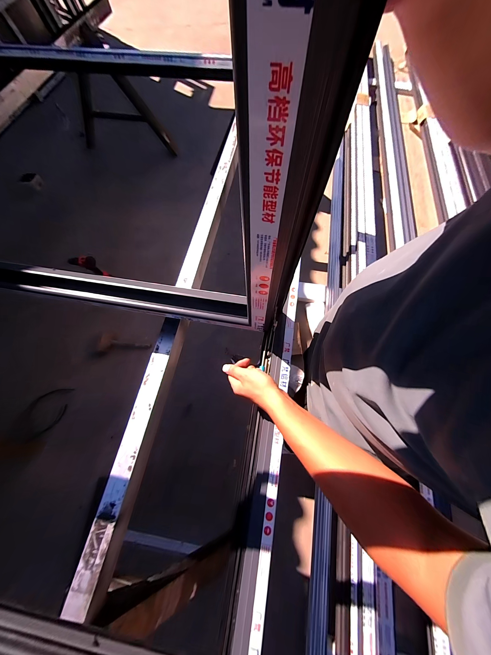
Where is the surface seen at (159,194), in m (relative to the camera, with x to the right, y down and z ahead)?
(-0.847, -1.312, 2.241)

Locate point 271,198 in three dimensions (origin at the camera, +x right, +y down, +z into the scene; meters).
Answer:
(0.019, -0.095, 0.168)

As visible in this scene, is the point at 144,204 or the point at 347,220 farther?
the point at 144,204

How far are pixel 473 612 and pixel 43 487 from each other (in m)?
1.61

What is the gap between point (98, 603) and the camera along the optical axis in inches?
17.08

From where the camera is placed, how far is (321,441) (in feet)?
1.08

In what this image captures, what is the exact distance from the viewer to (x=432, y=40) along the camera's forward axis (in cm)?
14.9

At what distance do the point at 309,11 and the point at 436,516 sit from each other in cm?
42.9

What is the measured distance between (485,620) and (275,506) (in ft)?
0.97

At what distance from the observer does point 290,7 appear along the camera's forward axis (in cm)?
8.5

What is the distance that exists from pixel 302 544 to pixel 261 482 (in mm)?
1077

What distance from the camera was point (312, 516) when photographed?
1189 millimetres

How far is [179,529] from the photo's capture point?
44.29 inches

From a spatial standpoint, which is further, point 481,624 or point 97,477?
point 97,477

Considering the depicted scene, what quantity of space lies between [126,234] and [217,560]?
2.34 m

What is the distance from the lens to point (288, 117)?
0.12 metres

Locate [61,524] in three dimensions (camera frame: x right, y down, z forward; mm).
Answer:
(-859, 921, 1063)

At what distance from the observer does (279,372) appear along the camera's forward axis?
19.75 inches

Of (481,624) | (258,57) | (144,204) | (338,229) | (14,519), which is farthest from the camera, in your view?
(144,204)

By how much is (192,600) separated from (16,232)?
2457 millimetres

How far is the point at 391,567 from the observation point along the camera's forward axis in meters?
0.24

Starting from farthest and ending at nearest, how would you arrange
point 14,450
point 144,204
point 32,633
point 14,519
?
point 144,204
point 14,450
point 14,519
point 32,633

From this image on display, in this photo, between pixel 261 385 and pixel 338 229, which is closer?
pixel 261 385
